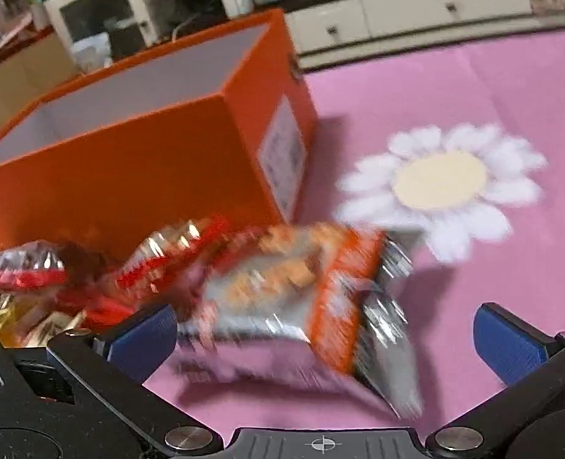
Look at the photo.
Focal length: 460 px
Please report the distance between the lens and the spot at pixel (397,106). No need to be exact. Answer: 15 in
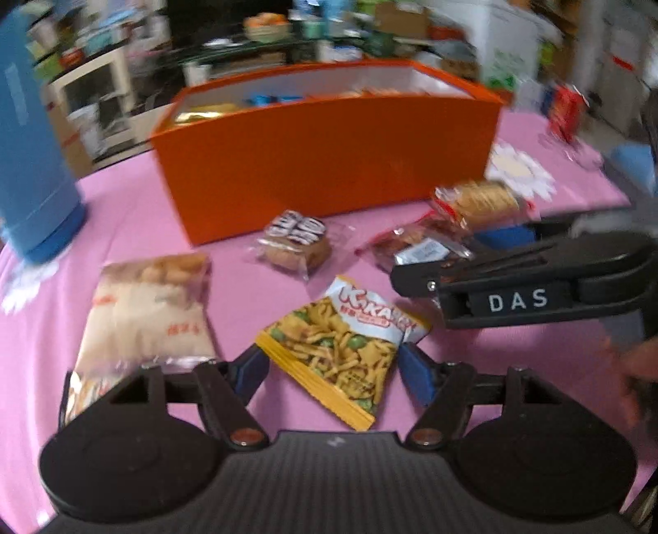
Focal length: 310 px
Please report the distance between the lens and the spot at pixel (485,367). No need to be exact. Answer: 6 in
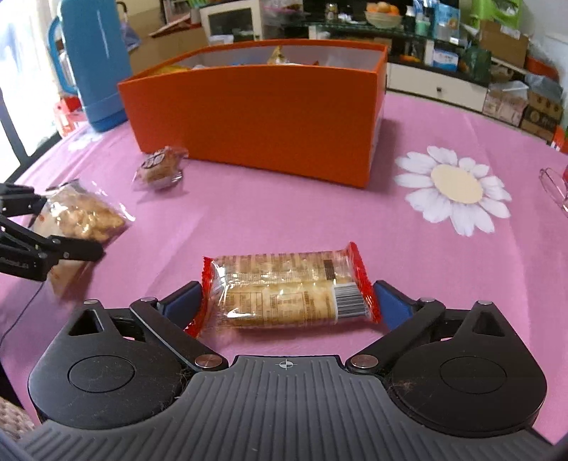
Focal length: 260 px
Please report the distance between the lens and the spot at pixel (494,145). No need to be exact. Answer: 11 in
